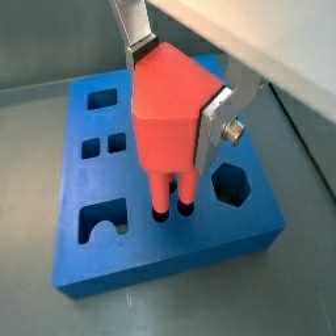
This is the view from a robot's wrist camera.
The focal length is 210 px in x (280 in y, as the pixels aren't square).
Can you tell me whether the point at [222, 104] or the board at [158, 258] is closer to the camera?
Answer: The point at [222, 104], by the look of it.
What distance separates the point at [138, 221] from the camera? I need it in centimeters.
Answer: I'd say 21.0 cm.
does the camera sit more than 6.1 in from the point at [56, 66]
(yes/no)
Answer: Yes
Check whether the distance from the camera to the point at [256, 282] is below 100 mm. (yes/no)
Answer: No
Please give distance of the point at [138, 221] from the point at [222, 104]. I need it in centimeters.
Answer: Around 13.6 cm, point to point.
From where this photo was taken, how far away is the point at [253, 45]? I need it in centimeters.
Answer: 7.0 cm.
